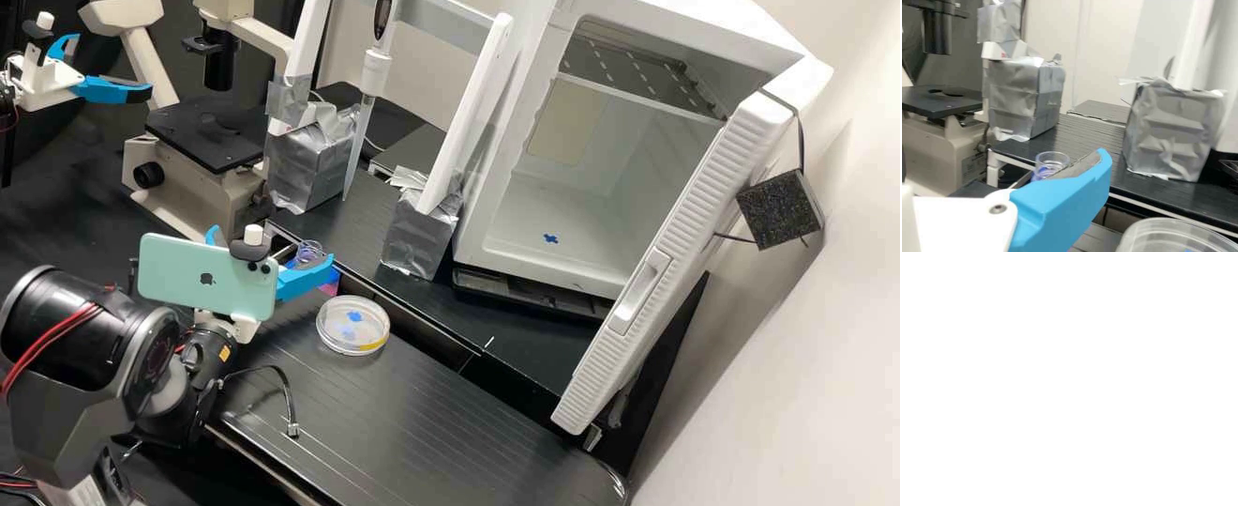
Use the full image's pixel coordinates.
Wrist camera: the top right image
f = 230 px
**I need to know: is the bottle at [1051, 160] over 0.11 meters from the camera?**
yes

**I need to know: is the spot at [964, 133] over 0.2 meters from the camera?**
yes

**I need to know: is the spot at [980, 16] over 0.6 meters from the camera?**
no

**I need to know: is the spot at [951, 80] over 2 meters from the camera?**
no

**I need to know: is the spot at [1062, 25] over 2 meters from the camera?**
no

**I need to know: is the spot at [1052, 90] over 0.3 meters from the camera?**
yes

